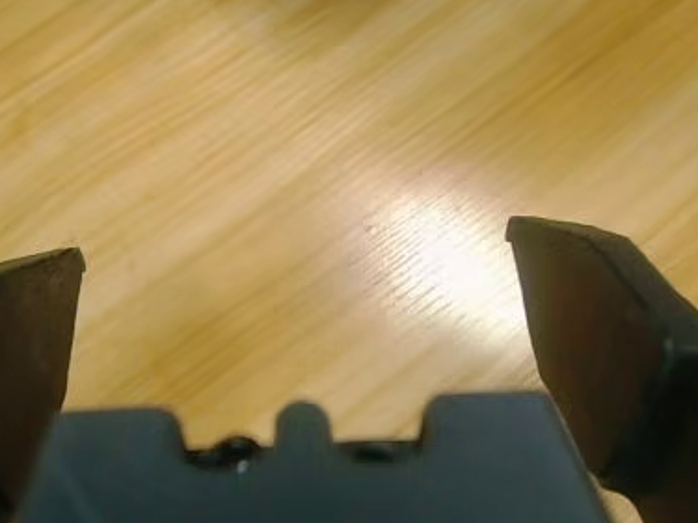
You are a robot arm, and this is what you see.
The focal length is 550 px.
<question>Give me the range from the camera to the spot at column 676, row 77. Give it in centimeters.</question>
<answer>29.3 cm.</answer>
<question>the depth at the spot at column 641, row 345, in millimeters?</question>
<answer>83 mm.</answer>
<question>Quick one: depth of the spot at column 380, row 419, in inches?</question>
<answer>9.5 in.</answer>
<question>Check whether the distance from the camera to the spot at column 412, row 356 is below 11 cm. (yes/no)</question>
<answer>No.</answer>
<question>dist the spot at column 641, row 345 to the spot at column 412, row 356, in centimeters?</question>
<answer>16.8 cm.</answer>
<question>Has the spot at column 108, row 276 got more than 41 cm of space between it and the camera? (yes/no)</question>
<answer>No.</answer>
